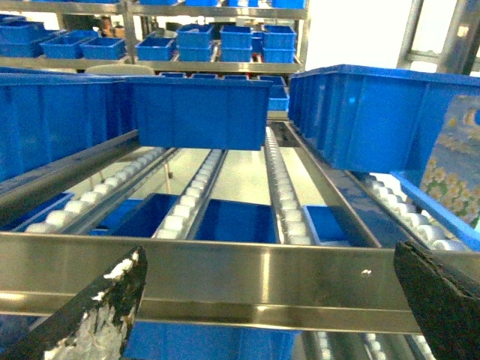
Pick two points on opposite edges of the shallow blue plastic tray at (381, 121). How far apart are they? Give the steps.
Physical size ≈ 16.8 cm
Opposite edges: (378, 172), (386, 69)
Size in pixels = sqrt((386 - 378)^2 + (172 - 69)^2) = 103 px
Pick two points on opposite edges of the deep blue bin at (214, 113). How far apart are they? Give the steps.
Physical size ≈ 32.3 cm
Opposite edges: (134, 110), (265, 116)
Size in pixels = sqrt((265 - 134)^2 + (116 - 110)^2) = 131 px
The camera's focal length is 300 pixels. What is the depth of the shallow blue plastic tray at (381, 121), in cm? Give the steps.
Distance from the camera = focal length * physical size / size in pixels = 300 * 16.8 / 103 = 48.9 cm
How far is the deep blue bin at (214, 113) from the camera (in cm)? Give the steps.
Distance from the camera = focal length * physical size / size in pixels = 300 * 32.3 / 131 = 74.0 cm
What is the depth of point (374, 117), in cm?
49.0
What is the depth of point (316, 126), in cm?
68.6
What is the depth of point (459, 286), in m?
0.075
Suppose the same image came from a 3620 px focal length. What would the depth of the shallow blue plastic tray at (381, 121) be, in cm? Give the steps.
Distance from the camera = focal length * physical size / size in pixels = 3620 * 16.8 / 103 = 590.4 cm
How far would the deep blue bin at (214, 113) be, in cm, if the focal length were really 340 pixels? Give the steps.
Distance from the camera = focal length * physical size / size in pixels = 340 * 32.3 / 131 = 83.8 cm
